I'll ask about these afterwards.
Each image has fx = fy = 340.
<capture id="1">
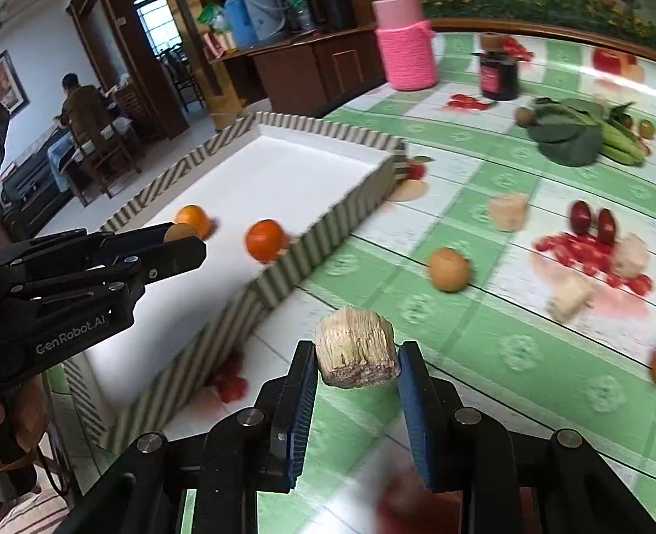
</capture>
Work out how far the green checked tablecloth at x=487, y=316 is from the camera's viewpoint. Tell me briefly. It's roughly 18.2 centimetres from the lens.
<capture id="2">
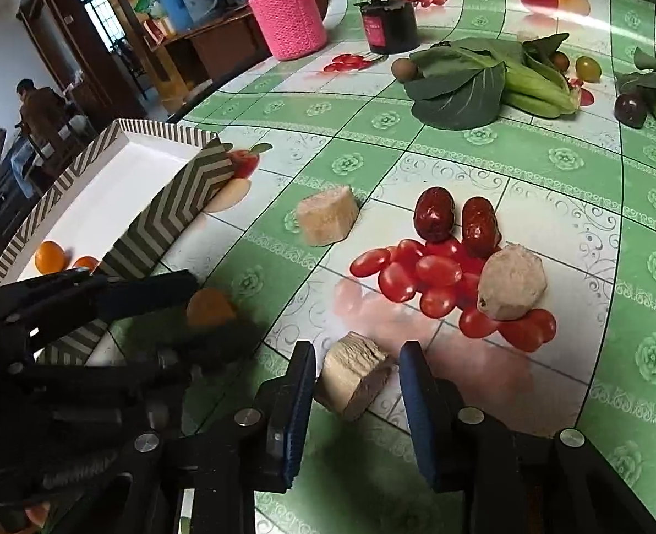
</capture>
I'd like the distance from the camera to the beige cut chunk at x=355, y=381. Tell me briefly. About 10.7 centimetres.
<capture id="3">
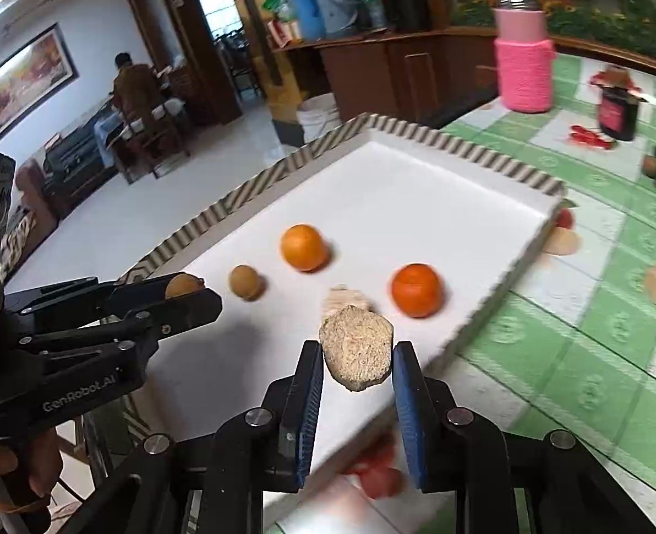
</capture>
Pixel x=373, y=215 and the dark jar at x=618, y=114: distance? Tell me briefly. Close to 33.4 centimetres.
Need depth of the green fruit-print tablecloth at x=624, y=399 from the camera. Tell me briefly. About 12.3 centimetres.
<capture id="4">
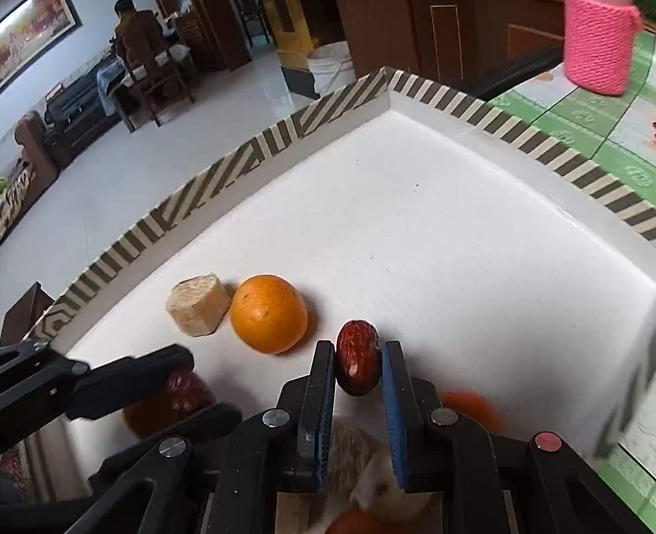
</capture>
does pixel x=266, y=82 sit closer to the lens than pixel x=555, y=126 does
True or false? false
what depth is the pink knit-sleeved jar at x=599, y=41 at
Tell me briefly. About 18.1 centimetres from the camera.
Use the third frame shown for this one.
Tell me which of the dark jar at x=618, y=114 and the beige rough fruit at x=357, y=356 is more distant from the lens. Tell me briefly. The dark jar is the farther one.
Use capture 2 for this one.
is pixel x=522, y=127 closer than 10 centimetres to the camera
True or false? false
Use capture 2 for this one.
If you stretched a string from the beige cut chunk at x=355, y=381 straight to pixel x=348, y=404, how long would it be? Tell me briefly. Best guess: 0.9 centimetres.
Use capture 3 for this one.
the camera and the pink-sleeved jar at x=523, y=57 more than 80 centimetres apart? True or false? false
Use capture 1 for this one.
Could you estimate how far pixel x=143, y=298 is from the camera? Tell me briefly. 27.0 centimetres.
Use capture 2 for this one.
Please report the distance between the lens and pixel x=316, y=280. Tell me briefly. Around 16.3 centimetres.
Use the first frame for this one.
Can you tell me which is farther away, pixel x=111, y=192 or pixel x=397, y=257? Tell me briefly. My answer is pixel x=111, y=192.
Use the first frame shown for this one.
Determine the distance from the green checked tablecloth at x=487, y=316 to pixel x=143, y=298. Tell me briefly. It's about 27.2 centimetres.
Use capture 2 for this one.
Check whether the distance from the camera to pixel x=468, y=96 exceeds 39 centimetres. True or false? false
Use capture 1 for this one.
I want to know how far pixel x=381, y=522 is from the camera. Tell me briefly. I'd say 12.3 centimetres.
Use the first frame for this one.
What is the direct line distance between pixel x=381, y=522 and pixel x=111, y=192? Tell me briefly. 351.0 centimetres or so.
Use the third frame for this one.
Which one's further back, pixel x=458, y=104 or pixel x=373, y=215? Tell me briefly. It would be pixel x=458, y=104.
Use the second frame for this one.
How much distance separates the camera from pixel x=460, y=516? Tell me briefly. Roughly 8.7 centimetres.
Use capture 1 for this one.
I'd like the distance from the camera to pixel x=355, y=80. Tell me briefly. Around 135.5 centimetres.
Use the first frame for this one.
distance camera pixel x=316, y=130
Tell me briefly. Pixel x=316, y=130 sits about 33.8 centimetres away.
